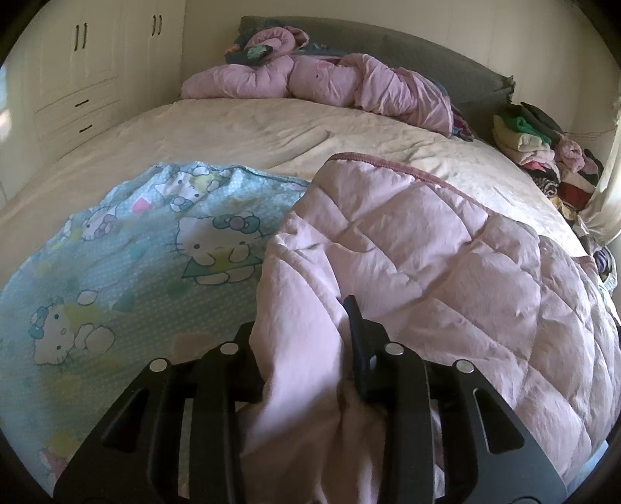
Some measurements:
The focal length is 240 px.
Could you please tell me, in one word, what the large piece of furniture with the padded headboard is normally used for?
Sleeping
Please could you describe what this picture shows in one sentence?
Two black grippers are at a pink quilted item on a bed, beside a light blue cloth printed with cartoon cats, with bundled bedding, piled clothes and white cabinets behind.
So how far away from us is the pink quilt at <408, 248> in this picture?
roughly 14.1 centimetres
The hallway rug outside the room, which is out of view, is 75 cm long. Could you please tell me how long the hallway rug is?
The hallway rug is 75 cm long.
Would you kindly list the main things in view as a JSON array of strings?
["bed", "grey headboard", "pink quilted item", "light blue Hello Kitty fabric", "bundled pink bedding", "pile of folded clothes", "white cabinets", "black grippers"]
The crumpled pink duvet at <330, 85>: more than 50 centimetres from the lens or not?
yes
